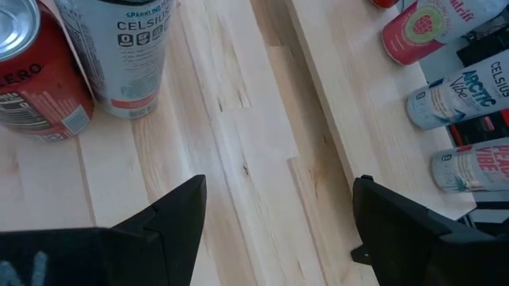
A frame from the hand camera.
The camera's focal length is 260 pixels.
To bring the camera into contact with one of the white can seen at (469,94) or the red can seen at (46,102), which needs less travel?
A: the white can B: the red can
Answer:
B
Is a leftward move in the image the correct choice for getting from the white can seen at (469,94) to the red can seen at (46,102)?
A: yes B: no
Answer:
A
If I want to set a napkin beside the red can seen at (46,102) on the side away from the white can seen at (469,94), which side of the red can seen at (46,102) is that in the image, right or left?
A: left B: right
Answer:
A
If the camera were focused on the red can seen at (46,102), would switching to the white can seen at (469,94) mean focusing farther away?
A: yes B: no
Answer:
A
